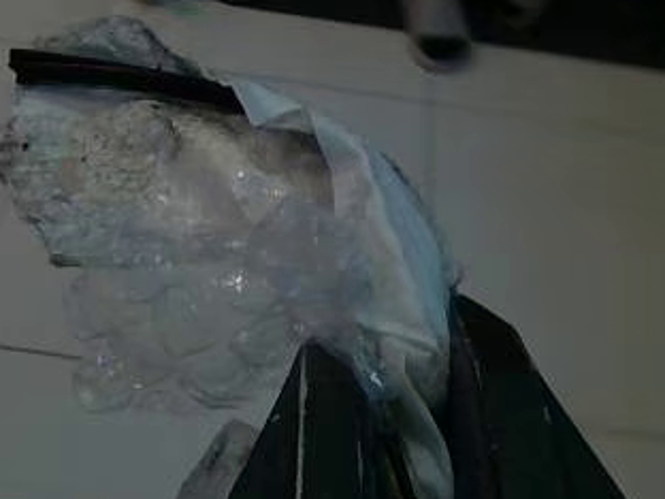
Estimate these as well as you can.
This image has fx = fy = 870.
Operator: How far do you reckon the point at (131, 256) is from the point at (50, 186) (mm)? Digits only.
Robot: 16
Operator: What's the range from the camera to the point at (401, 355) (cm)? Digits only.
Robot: 9.2
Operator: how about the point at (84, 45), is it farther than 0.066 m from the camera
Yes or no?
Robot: yes
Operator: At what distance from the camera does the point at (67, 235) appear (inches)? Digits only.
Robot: 4.8
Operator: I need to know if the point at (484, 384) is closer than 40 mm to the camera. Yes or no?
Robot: no
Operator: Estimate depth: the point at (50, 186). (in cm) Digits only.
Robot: 12.3
